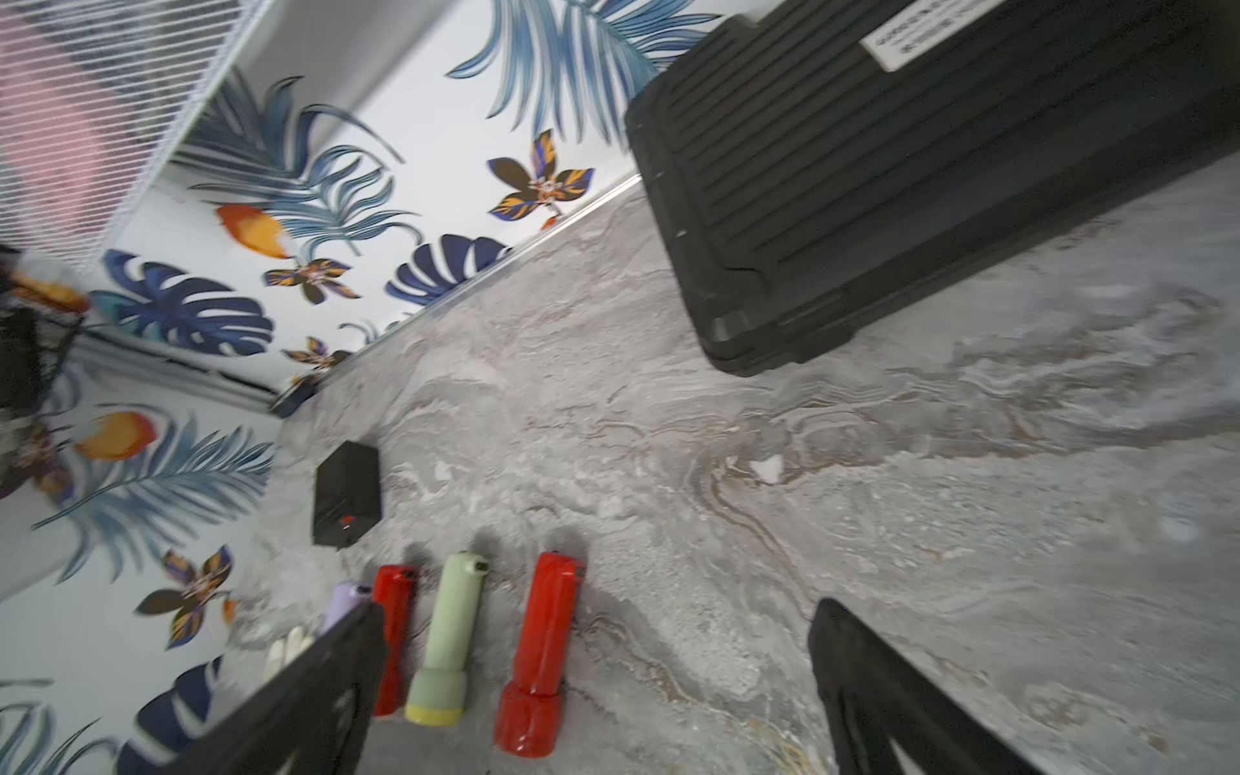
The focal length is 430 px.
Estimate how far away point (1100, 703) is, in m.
0.191
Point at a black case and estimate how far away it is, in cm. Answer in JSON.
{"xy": [841, 184], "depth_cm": 25.9}
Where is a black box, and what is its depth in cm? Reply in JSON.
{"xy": [346, 482], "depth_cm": 52.0}
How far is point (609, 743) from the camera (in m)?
0.300
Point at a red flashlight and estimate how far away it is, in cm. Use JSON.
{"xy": [394, 585], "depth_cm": 43.7}
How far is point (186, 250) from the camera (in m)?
0.558
